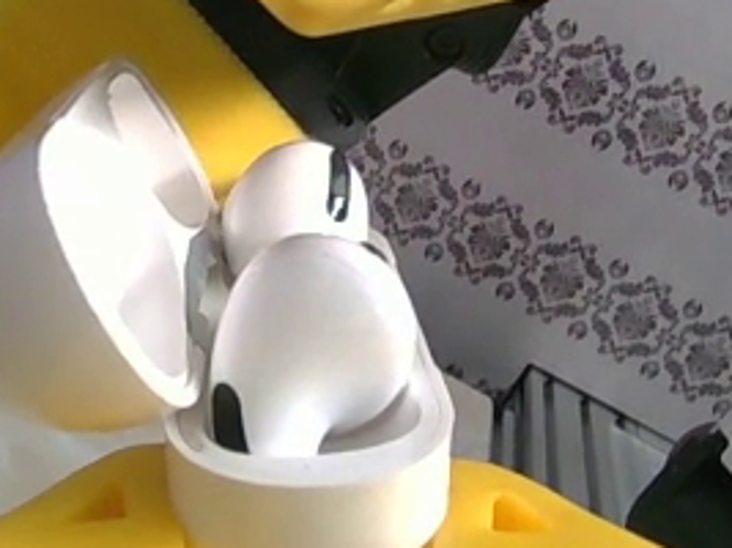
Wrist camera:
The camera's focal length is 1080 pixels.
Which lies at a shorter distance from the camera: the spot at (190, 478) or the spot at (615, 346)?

spot at (190, 478)

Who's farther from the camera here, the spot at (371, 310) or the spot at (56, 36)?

spot at (56, 36)

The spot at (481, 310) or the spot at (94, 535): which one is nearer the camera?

spot at (94, 535)

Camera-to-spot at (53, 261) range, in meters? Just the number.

0.069

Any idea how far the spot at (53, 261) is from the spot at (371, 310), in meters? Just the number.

0.024

